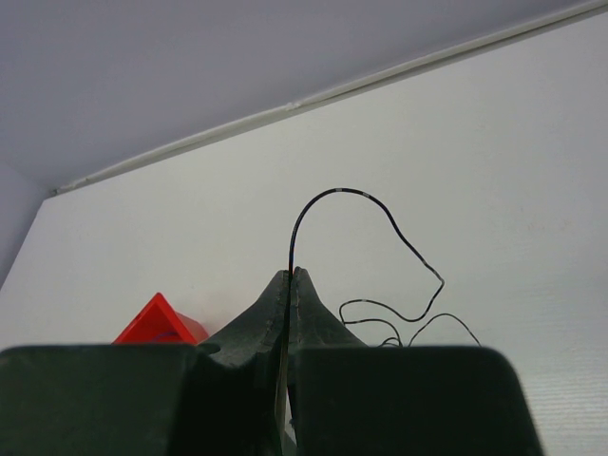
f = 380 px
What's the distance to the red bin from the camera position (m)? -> 0.429
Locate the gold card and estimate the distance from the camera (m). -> Gold card not visible.
